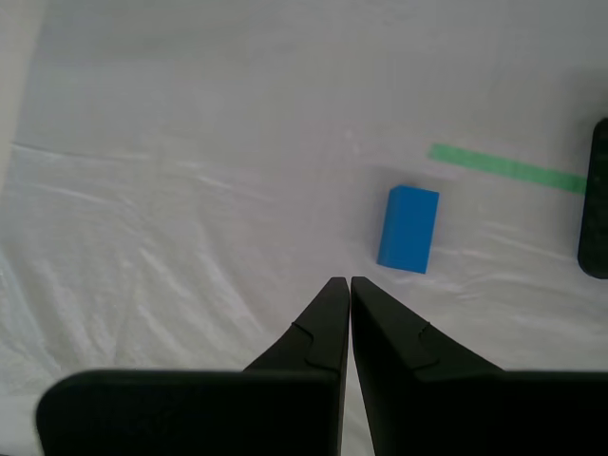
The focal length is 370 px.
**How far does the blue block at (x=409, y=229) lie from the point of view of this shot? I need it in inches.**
The blue block at (x=409, y=229) sits about 14.0 in away.

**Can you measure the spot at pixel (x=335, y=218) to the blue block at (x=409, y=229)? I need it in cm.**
It's about 7.7 cm.

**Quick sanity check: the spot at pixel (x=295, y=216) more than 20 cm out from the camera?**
Yes.

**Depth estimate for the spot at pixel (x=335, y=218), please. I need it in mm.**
388 mm.

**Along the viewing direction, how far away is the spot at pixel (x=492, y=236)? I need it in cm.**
Depth: 39.3 cm.

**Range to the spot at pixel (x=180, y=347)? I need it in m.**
Around 0.377 m.

